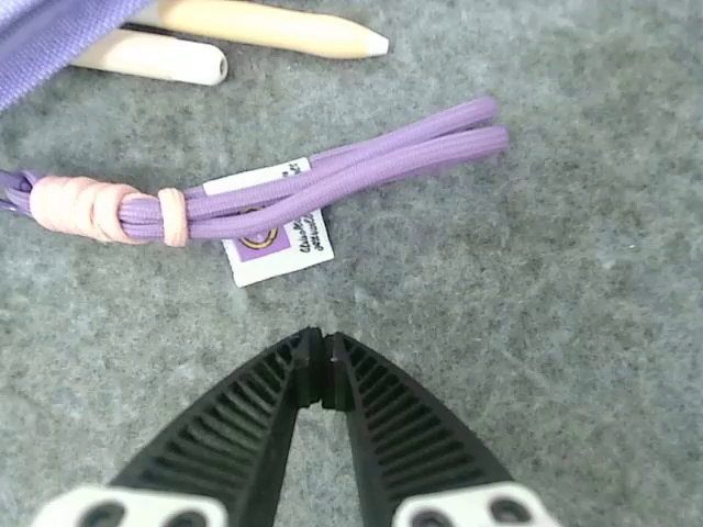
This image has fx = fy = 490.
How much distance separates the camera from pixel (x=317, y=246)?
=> Approximately 14.1 centimetres
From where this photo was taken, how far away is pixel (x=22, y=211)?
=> Approximately 14.2 centimetres
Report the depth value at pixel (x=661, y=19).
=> Approximately 14.2 centimetres
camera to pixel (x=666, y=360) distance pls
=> Approximately 13.0 centimetres
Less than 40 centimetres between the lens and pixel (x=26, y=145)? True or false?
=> True
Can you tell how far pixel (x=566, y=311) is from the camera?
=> Approximately 13.4 centimetres
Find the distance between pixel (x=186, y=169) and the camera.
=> Approximately 14.8 centimetres
